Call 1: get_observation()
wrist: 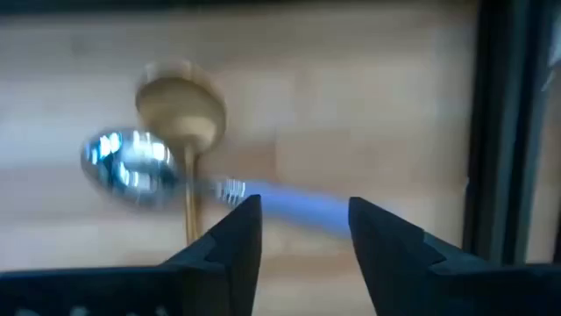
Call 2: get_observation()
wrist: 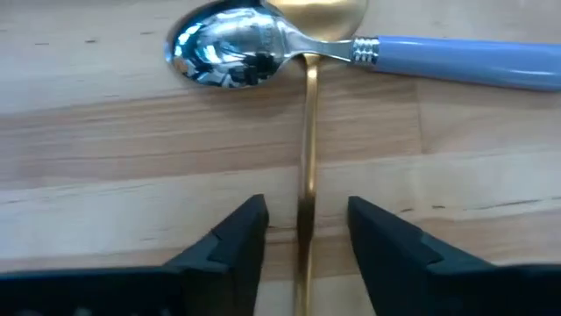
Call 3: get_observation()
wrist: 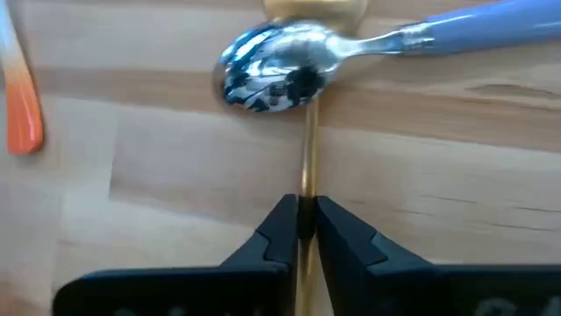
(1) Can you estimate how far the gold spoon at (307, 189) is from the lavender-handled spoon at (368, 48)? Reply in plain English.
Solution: I get 5.5 centimeters.
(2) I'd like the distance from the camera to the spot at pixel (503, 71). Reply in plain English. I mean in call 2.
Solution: Its depth is about 10.0 centimeters.
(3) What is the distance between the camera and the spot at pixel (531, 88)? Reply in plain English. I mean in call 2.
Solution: Looks like 10.4 centimeters.
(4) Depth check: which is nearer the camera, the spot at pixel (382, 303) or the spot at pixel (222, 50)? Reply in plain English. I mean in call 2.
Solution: It looks like the spot at pixel (382, 303) is nearer.
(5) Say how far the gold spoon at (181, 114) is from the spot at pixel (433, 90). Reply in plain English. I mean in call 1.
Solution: approx 12.5 centimeters
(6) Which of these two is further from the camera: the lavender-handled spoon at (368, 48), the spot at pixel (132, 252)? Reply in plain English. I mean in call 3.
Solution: That would be the spot at pixel (132, 252).
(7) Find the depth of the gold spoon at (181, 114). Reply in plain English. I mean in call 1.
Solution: Estimated at 13.1 centimeters.
